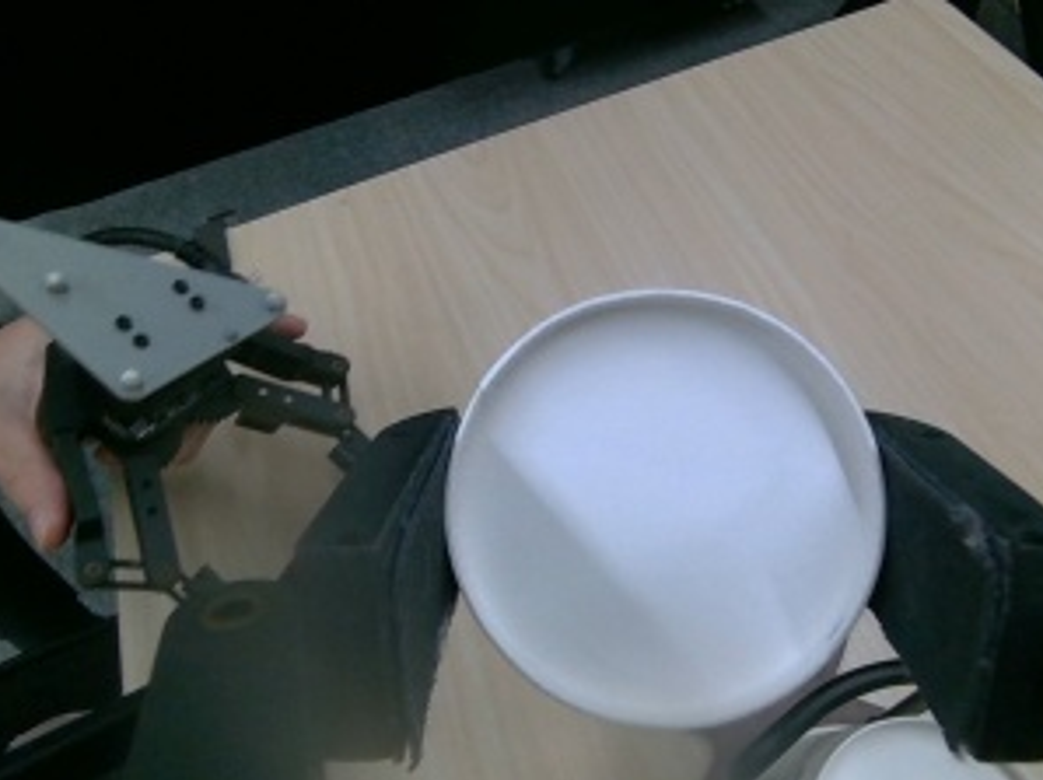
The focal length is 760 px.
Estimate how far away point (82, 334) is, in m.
0.229
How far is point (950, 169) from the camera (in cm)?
44.2
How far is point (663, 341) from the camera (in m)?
0.092
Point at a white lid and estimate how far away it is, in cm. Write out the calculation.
Location: (666, 498)
Edges: (665, 292), (665, 725)
Apparent size = 725 − 292 = 433 px
Real size ≈ 5.0 cm
Distance from the camera = focal length × real size / apparent size = 760 × 5.0 / 433 = 8.8 cm
